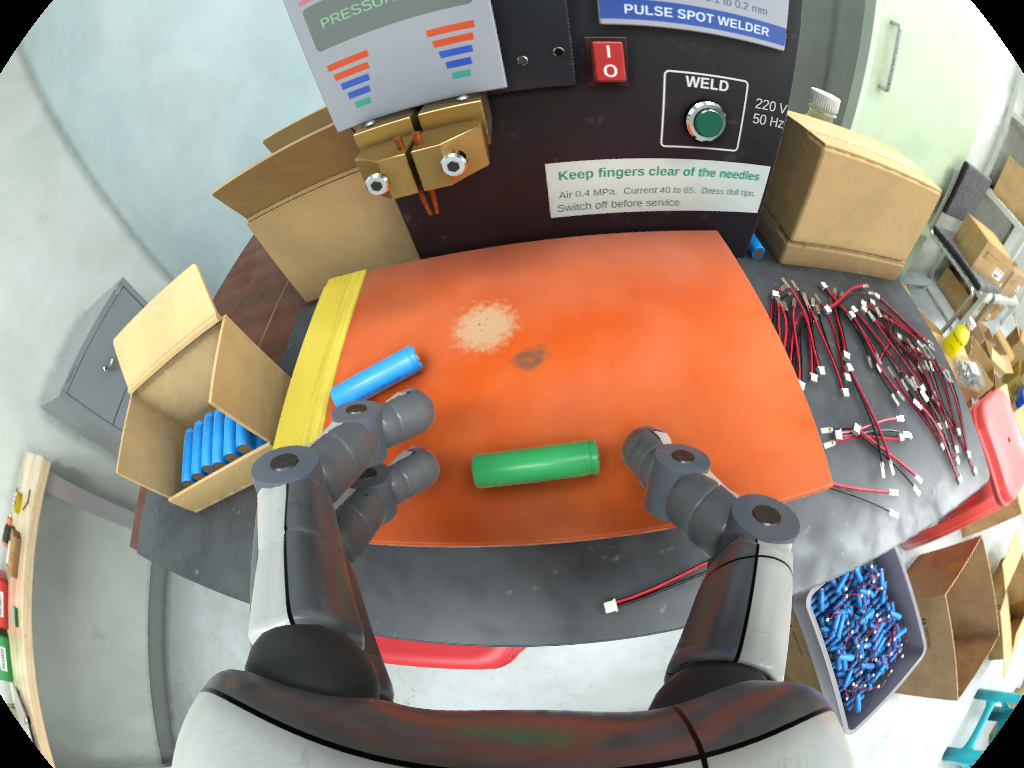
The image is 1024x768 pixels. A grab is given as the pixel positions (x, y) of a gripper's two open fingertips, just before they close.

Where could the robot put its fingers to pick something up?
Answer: [[533, 429], [541, 511]]

